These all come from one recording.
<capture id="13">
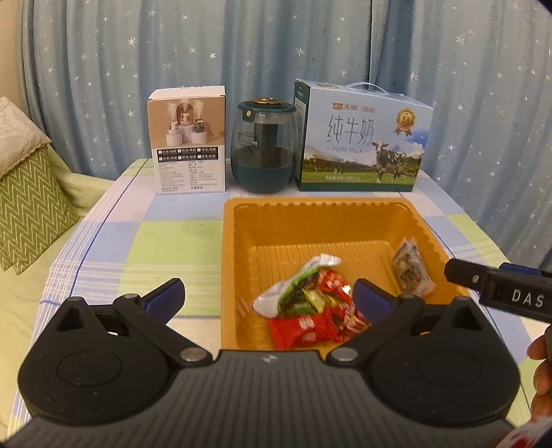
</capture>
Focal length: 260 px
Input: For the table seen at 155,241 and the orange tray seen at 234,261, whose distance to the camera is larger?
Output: the table
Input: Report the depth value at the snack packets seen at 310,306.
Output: around 26.2 cm
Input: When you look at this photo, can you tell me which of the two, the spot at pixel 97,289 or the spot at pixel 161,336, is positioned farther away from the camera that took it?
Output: the spot at pixel 97,289
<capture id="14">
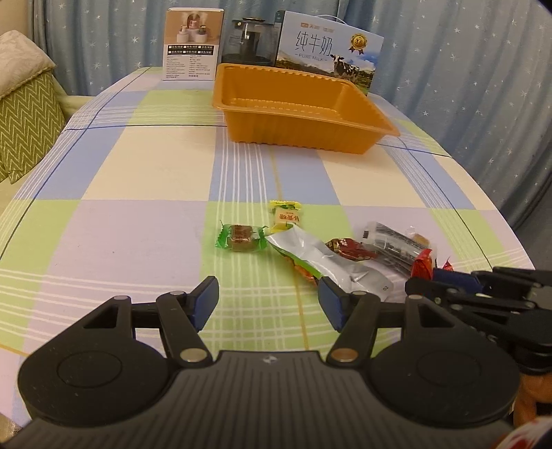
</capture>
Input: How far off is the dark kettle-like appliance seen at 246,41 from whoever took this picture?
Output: around 50.4 cm
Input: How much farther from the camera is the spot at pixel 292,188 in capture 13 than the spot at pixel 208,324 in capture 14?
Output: 33.6 cm
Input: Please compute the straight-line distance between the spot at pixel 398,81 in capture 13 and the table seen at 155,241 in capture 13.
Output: around 70.3 cm
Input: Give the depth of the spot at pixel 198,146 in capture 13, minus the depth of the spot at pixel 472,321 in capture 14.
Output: 31.6 cm
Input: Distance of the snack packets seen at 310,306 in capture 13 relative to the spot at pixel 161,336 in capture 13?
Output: around 21.9 cm
